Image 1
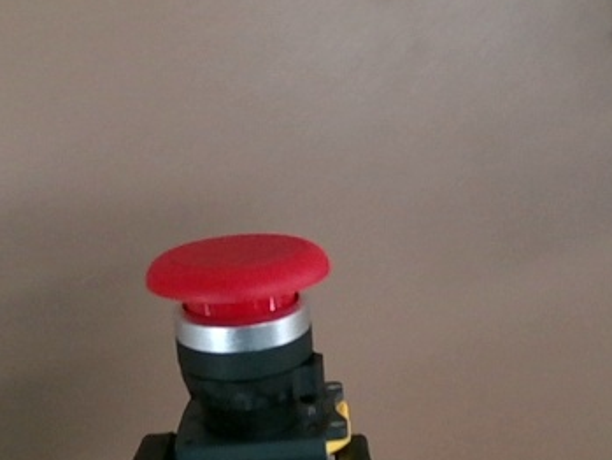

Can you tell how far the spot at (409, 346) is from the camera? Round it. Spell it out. Thirty-eight centimetres
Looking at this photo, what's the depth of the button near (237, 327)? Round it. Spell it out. Thirteen centimetres
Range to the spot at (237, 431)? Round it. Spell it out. Fourteen centimetres
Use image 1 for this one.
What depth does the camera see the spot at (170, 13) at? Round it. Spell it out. Thirty-three centimetres
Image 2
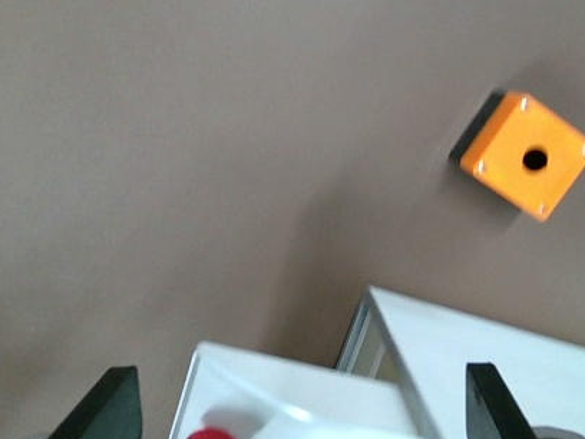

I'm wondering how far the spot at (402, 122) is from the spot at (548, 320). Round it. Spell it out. Twenty-five centimetres
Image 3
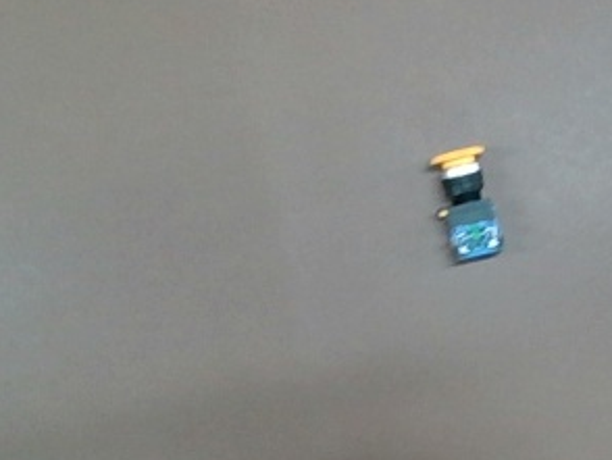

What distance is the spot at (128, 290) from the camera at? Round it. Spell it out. Sixty-three centimetres
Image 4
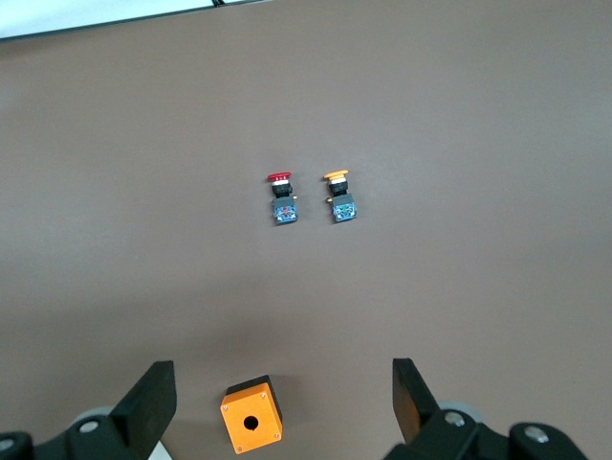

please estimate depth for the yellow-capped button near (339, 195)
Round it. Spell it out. Fifty-eight centimetres
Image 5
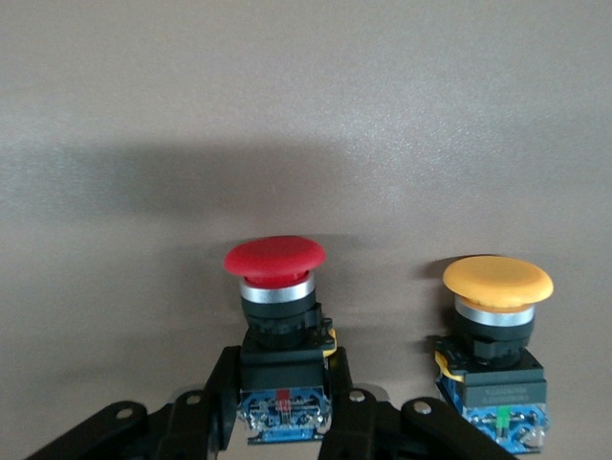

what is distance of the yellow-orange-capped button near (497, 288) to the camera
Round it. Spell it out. Fourteen centimetres
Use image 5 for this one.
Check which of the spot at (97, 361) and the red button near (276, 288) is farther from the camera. The spot at (97, 361)
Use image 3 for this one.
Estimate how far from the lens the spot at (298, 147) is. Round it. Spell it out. Sixty-one centimetres
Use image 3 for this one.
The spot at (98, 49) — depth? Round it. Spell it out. Sixty-four centimetres
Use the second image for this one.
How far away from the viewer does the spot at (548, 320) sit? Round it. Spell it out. Fifty-three centimetres
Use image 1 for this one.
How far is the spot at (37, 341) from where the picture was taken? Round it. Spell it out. Thirty-five centimetres
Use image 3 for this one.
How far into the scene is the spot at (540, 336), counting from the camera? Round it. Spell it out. Fifty-seven centimetres
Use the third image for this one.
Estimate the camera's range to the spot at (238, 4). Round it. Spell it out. Sixty-two centimetres
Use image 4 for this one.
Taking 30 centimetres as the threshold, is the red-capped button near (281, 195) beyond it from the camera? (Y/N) Y
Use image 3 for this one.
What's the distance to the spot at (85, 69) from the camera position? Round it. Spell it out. Sixty-four centimetres
